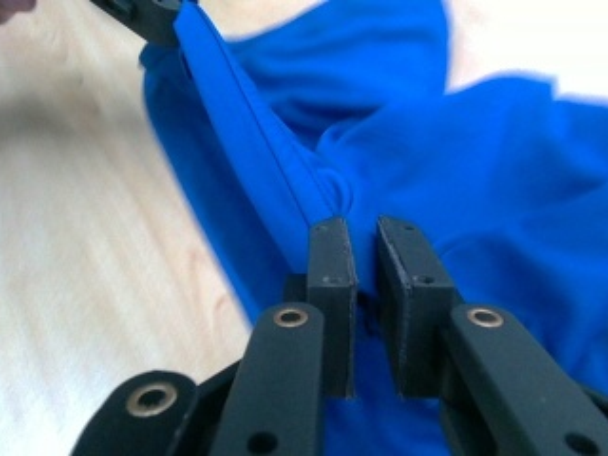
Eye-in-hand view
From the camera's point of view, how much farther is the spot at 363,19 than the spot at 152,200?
around 33mm
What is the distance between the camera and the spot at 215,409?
around 63mm
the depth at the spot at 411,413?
around 118mm
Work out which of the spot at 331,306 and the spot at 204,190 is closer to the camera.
the spot at 331,306
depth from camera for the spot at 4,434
around 159mm
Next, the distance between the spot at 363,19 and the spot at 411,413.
around 224mm
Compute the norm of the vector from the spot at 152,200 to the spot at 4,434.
around 113mm
